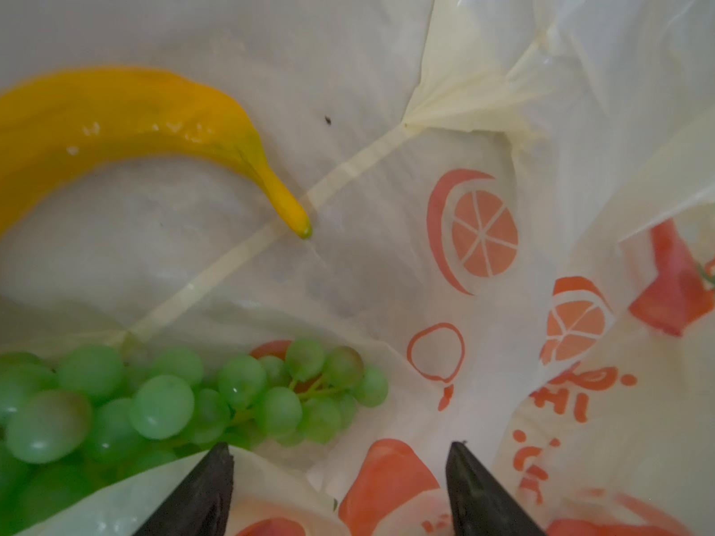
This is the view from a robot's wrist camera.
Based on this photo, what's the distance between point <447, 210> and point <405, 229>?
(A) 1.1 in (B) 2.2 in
(A)
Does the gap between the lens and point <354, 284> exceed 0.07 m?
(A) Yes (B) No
(A)
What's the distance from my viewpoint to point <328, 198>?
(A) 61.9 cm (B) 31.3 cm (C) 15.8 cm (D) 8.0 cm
(C)
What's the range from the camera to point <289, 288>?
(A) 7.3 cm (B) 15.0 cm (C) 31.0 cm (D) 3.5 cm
(B)
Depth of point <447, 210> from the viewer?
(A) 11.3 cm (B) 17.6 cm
(B)
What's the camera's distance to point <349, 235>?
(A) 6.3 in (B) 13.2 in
(A)
